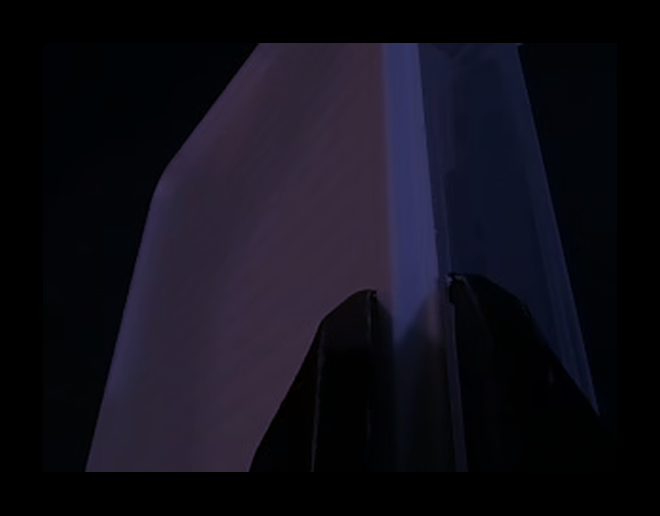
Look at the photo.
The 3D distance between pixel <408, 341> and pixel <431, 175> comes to four centimetres.
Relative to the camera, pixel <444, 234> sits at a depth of twelve centimetres.
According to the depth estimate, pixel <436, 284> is eleven centimetres from the camera.
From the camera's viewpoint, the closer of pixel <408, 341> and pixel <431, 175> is pixel <408, 341>.
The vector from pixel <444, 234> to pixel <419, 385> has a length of three centimetres.
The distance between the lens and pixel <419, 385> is ten centimetres.
